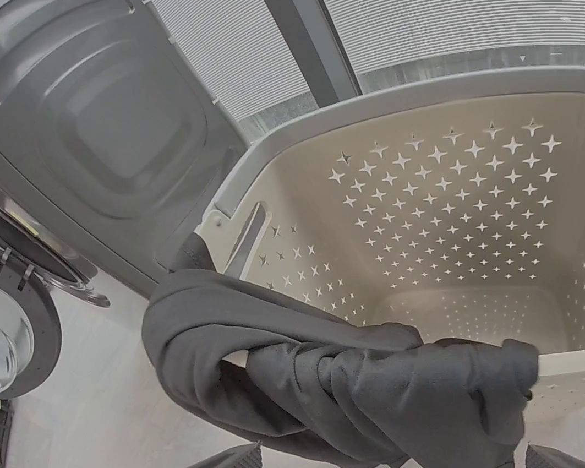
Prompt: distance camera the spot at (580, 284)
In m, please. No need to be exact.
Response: About 0.23 metres from the camera.

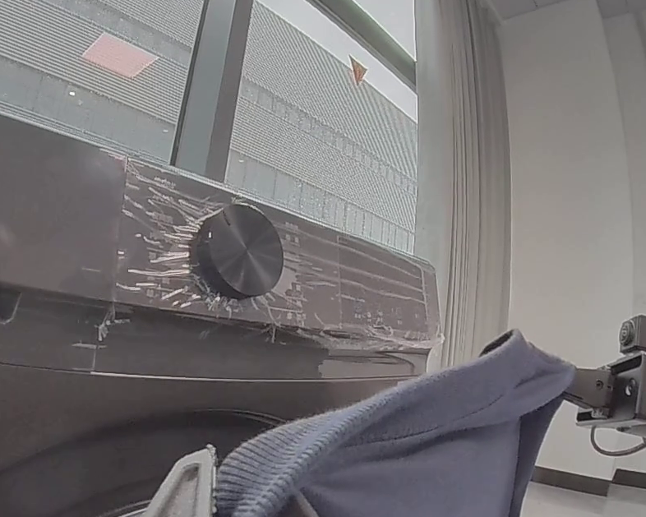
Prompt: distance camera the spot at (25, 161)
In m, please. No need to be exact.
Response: About 0.17 metres from the camera.

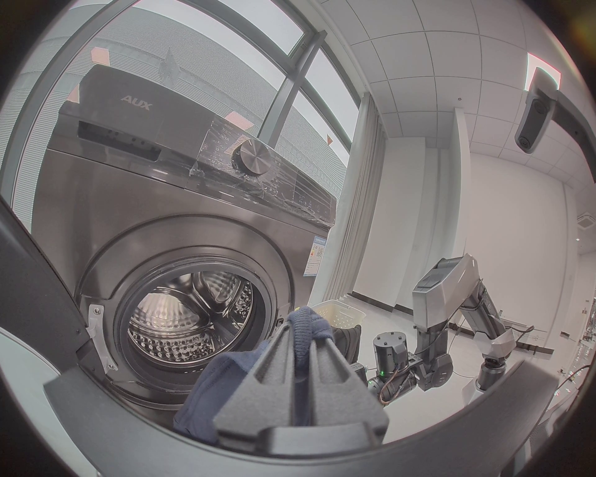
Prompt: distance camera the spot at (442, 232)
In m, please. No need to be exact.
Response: About 1.96 metres from the camera.

